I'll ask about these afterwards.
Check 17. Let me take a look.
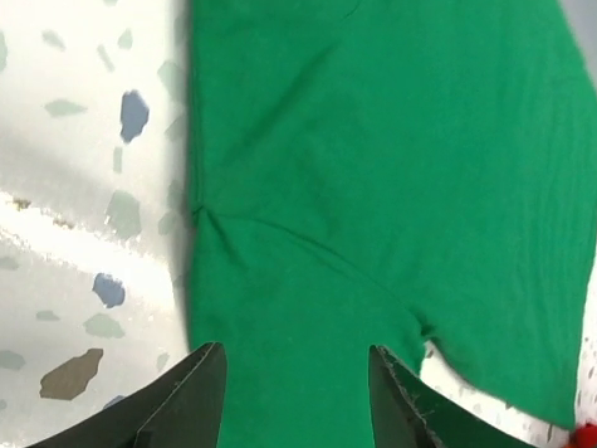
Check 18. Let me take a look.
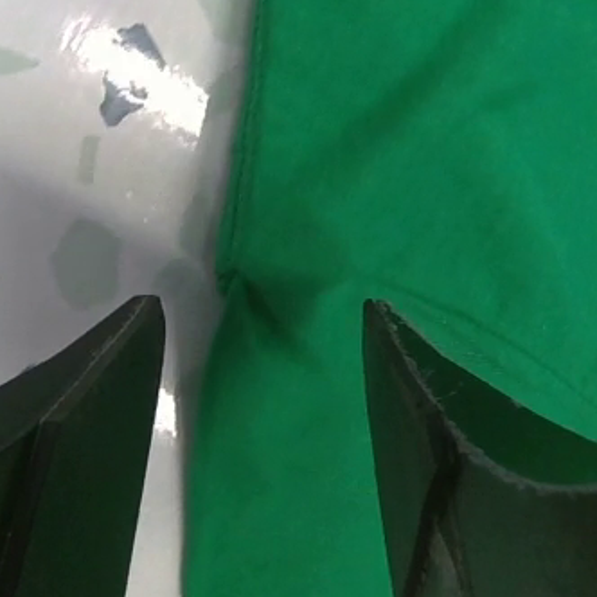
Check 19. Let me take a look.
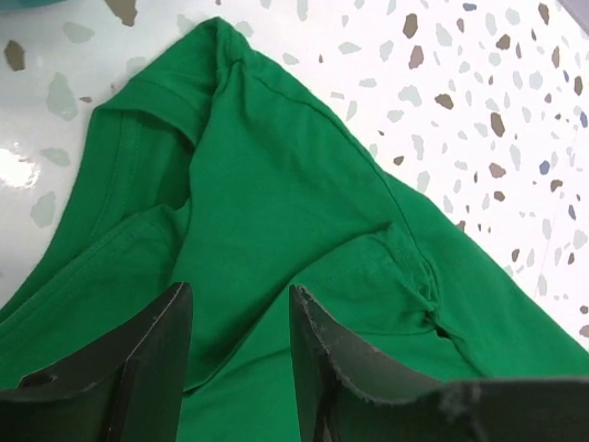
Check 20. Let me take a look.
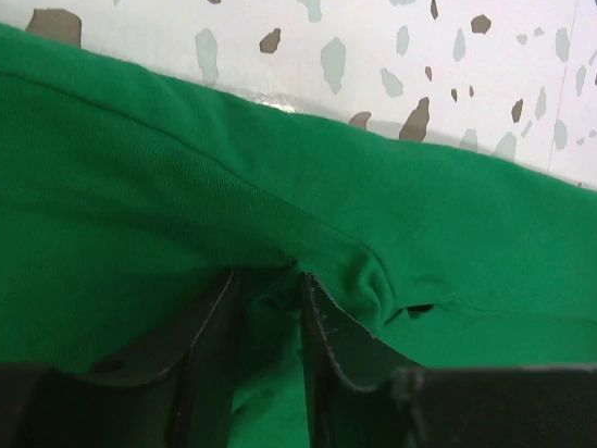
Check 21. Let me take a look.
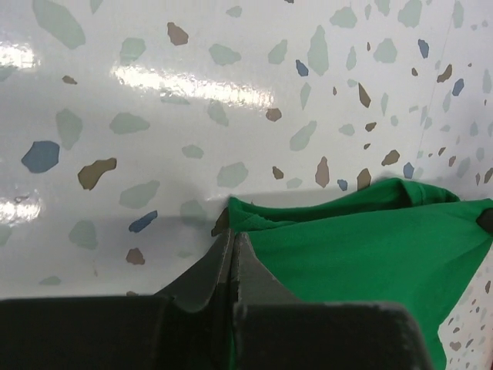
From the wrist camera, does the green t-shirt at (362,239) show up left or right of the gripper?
Right
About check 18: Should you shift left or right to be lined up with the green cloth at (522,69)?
Right
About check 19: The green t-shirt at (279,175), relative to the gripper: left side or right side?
Right
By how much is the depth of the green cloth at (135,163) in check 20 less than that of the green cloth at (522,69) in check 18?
71 mm
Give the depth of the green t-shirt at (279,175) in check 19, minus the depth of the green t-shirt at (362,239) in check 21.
54 mm
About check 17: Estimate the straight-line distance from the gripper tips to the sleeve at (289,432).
135 mm
